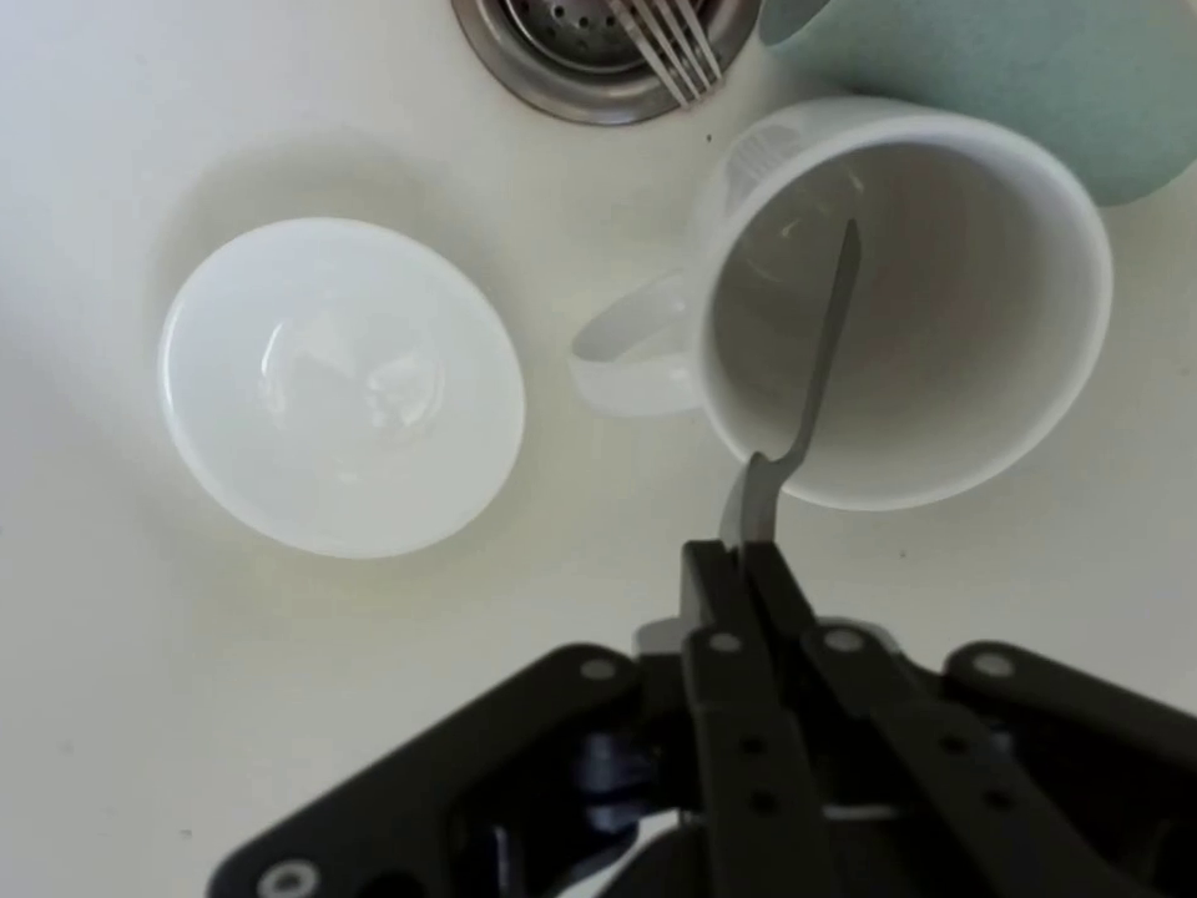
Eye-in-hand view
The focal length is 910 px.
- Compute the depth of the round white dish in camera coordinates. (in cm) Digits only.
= 36.5
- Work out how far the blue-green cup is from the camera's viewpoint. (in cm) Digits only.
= 27.1
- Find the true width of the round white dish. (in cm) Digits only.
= 14.3
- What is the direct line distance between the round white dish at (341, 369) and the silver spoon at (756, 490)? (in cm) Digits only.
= 23.2
